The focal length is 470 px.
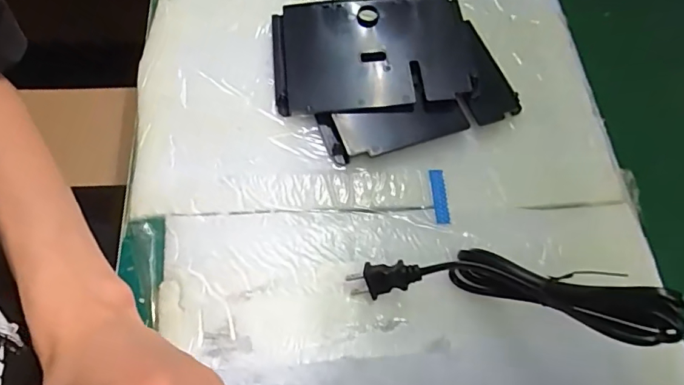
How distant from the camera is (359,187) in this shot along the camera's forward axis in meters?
0.402

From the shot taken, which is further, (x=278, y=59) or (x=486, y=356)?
(x=278, y=59)

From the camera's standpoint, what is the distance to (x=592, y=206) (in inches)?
16.13

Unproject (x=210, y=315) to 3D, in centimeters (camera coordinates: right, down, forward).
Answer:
(-10.0, 9.2, 35.3)

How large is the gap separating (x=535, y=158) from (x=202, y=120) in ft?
0.985

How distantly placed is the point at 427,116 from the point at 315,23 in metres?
0.140

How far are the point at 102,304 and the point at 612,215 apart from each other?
0.390 metres

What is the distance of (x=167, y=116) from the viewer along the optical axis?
422 millimetres

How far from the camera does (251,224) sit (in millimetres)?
383

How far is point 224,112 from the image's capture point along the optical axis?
0.431 metres

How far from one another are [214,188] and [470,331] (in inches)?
9.24

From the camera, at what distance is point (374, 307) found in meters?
0.363

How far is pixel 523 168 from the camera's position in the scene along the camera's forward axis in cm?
42.1

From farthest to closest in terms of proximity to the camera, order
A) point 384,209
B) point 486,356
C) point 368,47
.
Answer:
point 368,47
point 384,209
point 486,356

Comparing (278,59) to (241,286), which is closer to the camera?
(241,286)

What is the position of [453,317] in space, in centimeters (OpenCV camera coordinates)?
(8.6, 9.6, 36.8)

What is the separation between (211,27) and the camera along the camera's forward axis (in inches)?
19.15

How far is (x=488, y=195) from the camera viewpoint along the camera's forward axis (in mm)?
408

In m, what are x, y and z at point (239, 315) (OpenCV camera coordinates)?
(-0.077, 0.093, 0.354)

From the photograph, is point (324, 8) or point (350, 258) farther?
point (324, 8)

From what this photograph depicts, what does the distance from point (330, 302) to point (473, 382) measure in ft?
0.388

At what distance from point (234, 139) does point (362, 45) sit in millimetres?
148

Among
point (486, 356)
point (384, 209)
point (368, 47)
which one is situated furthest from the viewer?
point (368, 47)
